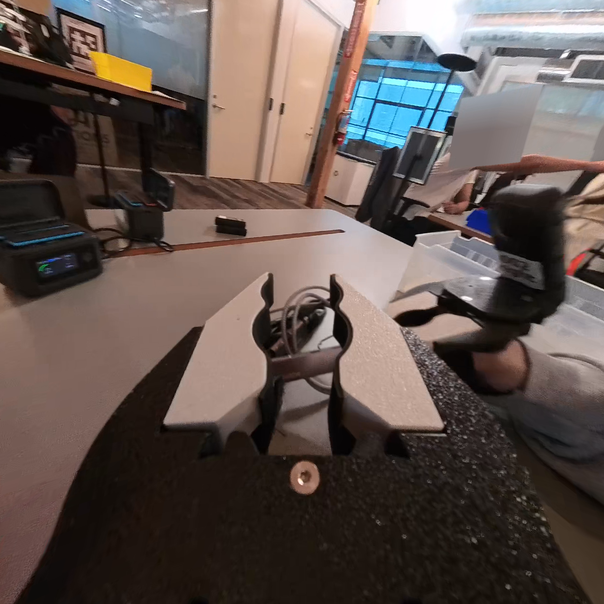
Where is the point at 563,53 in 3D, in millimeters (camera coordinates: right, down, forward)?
(4047, -3847, 3925)

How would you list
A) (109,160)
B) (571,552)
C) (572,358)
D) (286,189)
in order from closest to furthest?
(571,552)
(572,358)
(109,160)
(286,189)

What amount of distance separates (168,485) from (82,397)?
191 mm

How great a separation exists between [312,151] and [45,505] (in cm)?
571.1

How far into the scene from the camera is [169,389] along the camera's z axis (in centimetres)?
7.1

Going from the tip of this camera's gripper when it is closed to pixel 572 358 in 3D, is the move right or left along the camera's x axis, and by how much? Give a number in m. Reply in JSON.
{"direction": "right", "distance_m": 0.244}

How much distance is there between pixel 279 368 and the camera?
18.1cm

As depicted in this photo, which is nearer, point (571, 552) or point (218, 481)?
point (218, 481)

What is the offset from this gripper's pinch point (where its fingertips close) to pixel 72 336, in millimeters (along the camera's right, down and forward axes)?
(-200, 45, 69)

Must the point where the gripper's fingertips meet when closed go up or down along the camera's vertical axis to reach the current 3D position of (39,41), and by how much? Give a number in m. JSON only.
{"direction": "up", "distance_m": 1.228}

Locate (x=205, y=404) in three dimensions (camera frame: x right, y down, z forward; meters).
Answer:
(-0.026, 0.027, 0.067)

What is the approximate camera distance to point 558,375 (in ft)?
0.688

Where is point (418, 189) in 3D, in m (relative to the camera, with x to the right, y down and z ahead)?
(0.845, -0.813, 1.833)

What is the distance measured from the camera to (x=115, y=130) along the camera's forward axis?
2959mm

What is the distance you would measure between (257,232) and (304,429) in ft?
1.388

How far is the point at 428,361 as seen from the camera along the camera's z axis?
81mm

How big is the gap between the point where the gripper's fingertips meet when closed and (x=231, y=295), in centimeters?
19.9

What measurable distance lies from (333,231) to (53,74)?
1.285m

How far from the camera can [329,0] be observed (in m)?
3.612

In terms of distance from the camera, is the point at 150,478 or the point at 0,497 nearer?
the point at 150,478

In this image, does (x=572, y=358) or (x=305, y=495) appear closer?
(x=305, y=495)

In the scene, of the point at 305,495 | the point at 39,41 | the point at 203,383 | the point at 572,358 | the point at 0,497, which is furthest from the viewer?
the point at 39,41

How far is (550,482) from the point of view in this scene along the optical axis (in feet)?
0.721

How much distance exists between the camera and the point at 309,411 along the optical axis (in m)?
0.219

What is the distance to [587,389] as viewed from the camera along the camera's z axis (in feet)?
0.665

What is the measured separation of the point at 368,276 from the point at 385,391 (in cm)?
44.1
